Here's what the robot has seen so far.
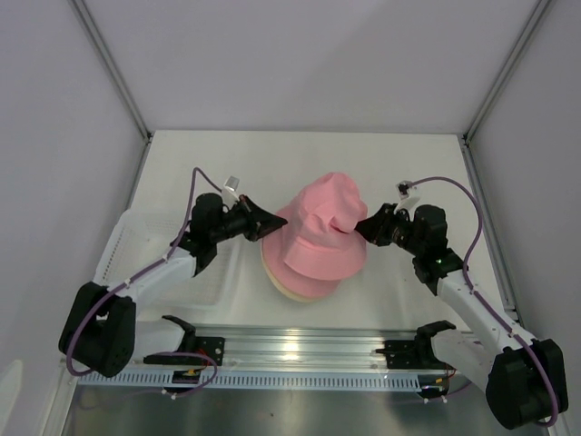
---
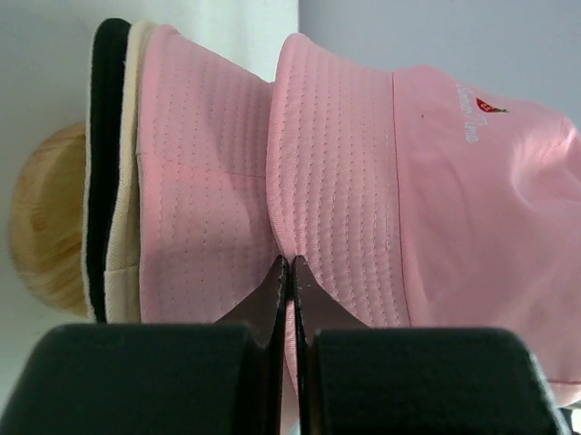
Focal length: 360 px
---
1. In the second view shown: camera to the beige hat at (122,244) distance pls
Around 4.9 inches.
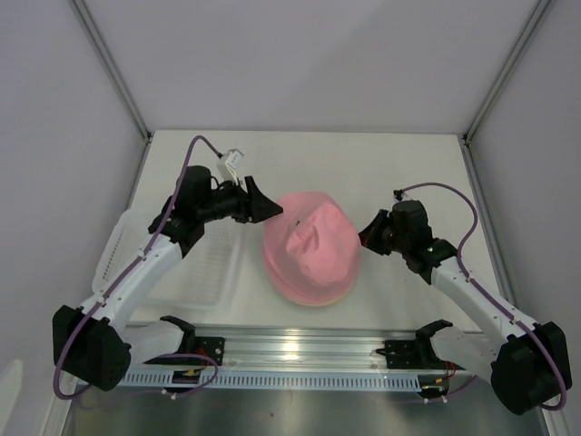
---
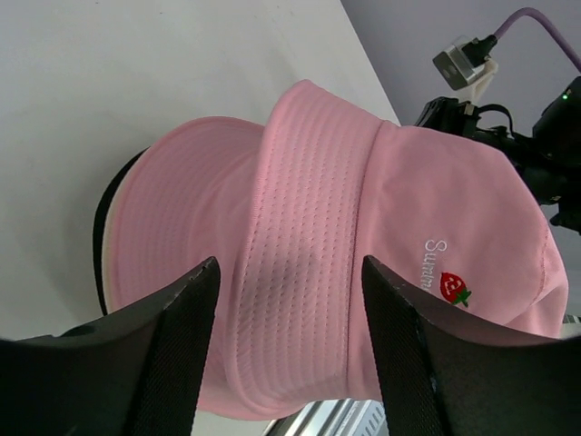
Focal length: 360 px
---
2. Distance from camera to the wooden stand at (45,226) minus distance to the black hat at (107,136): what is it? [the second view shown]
The wooden stand at (45,226) sits 3.3 inches further back.
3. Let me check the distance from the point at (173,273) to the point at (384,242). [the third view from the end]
It comes to 3.7 inches.
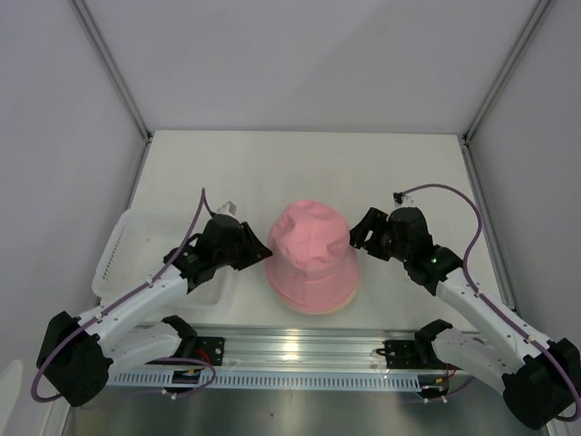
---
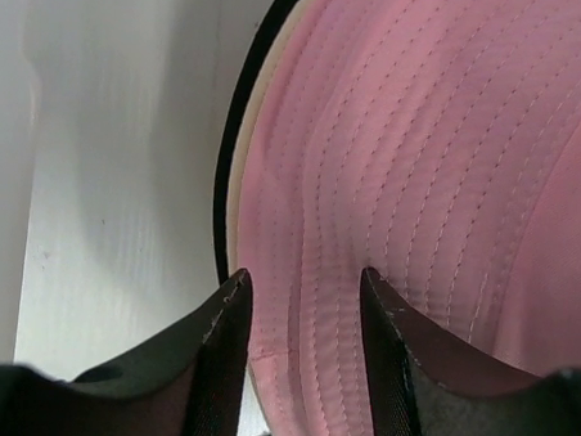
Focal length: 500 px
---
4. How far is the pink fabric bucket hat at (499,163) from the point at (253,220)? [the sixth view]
2.7 inches
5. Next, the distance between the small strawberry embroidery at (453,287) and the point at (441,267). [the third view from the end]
Approximately 0.4 inches.
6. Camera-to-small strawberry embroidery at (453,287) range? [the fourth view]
6.6 inches.
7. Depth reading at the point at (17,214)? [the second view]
About 8.2 inches from the camera.
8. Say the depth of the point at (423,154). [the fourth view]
Roughly 7.2 inches.
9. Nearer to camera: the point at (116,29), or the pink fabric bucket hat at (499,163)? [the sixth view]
the pink fabric bucket hat at (499,163)
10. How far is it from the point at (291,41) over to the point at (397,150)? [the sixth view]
I'd say 1.7 inches.
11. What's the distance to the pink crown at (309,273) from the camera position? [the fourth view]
It's roughly 6.5 inches from the lens.
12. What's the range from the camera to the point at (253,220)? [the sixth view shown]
That's 5.8 inches.
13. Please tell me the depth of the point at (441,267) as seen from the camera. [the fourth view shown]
Maybe 6.6 inches.
